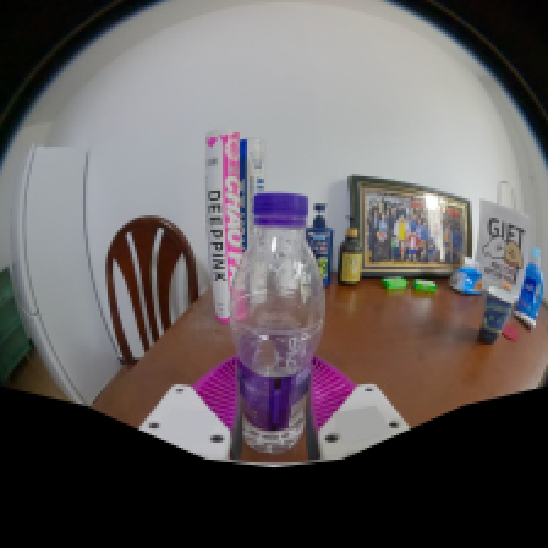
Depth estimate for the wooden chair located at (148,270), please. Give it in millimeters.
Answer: About 666 mm.
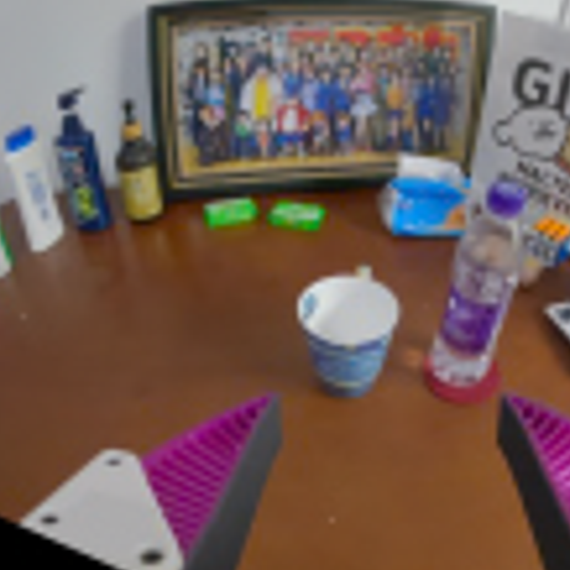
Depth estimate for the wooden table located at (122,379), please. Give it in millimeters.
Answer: About 510 mm.
